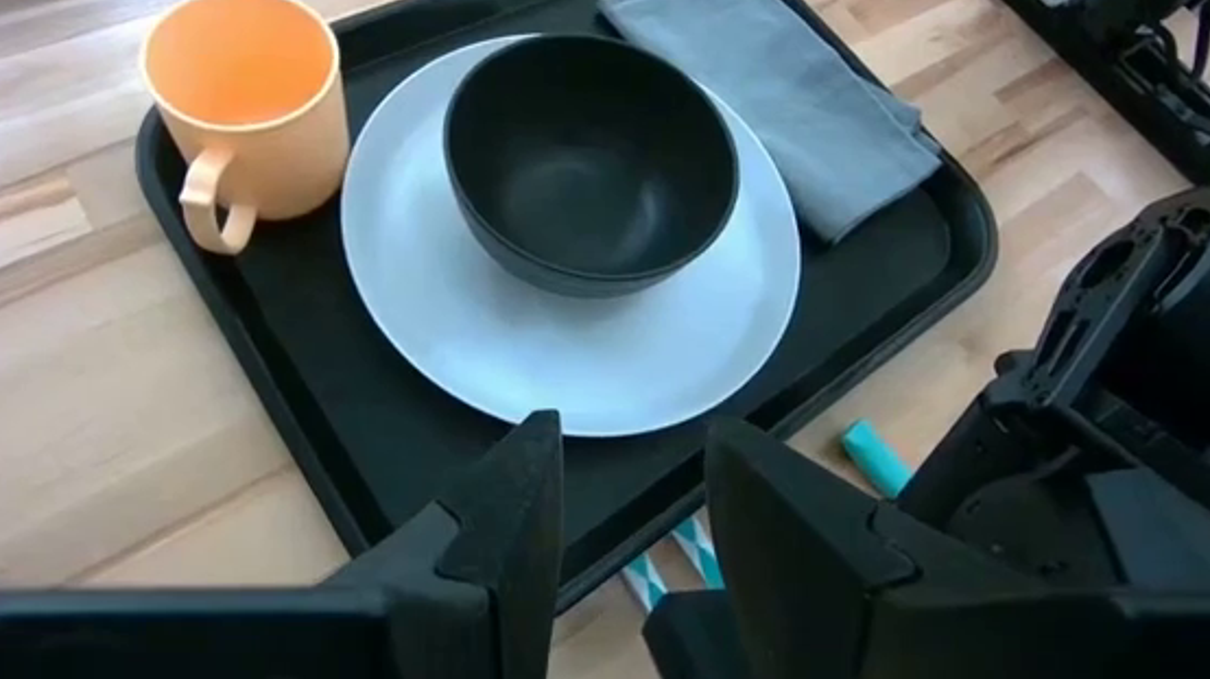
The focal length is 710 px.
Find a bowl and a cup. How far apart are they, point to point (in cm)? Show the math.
Bowl: at (588, 138), depth: about 42.3 cm
Cup: at (239, 57), depth: about 35.9 cm
Offset in the image plane: about 18.2 cm
Depth offset = 42.3 - 35.9 = 6.4 cm
Straight-line distance = sqrt(offset in the image plane^2 + depth offset^2) = sqrt(18.2^2 + 6.4^2) = 19.3 cm
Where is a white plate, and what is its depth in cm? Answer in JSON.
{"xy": [636, 359], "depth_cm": 39.0}
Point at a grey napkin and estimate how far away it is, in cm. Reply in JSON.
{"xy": [855, 151], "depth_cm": 46.8}
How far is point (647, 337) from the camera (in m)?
0.396
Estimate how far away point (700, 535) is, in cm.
35.9
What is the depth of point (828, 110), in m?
0.481
